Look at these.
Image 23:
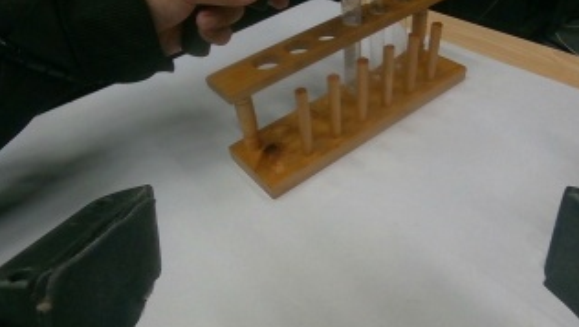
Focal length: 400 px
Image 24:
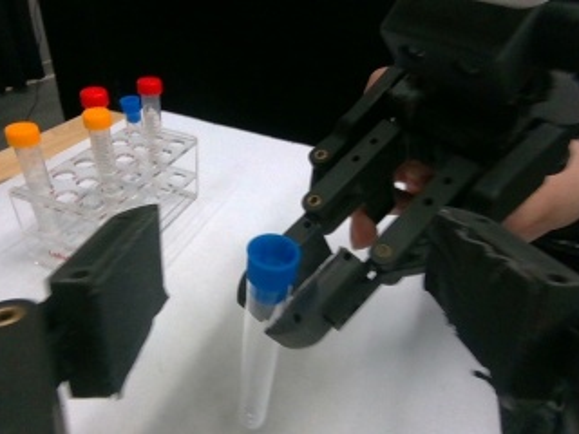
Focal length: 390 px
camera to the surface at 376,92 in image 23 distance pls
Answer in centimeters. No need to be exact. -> Roughly 37 cm.
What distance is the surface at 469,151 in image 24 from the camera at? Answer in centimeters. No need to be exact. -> The camera is 15 cm from the surface at 469,151 in image 24.
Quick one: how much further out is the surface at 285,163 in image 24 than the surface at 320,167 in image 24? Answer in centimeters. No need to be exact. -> The gap is 35 cm.
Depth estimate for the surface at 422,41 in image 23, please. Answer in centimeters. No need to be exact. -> 39 cm from the camera.
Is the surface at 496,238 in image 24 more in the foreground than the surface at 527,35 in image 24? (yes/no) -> yes
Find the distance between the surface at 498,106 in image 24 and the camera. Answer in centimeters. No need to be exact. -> About 14 cm.
